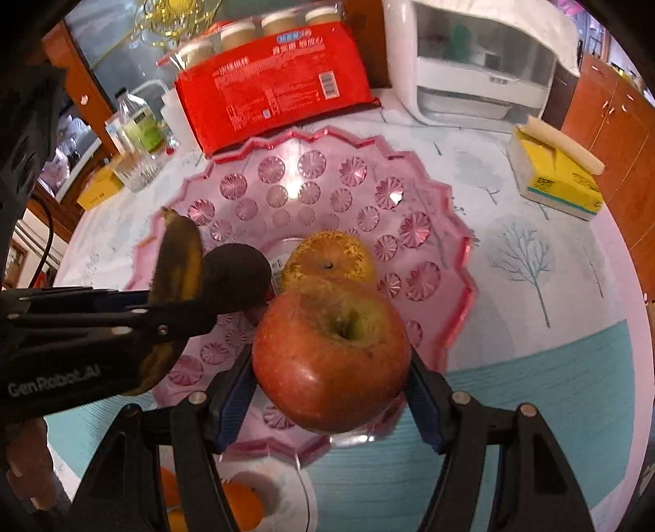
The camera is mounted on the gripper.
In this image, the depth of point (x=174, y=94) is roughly 12 inches.
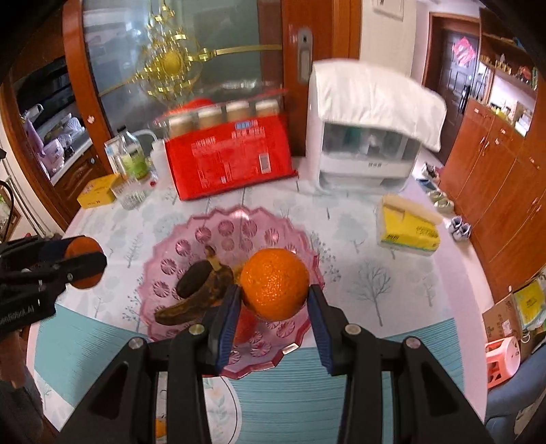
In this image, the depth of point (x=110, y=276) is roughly 14 inches.
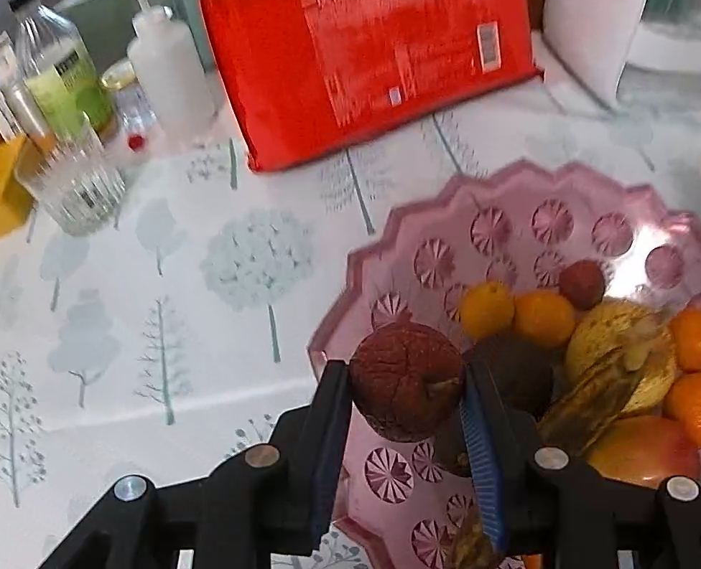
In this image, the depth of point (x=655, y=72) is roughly 12 inches.
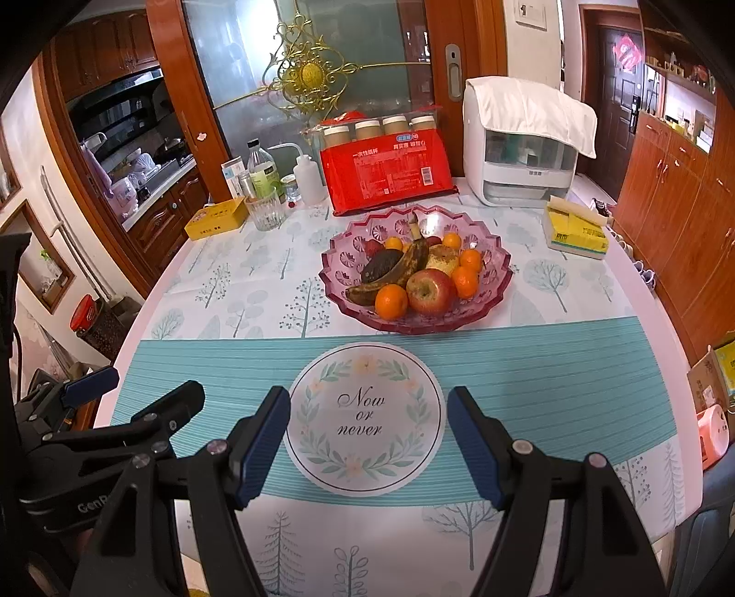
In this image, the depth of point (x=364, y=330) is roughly 16 inches.
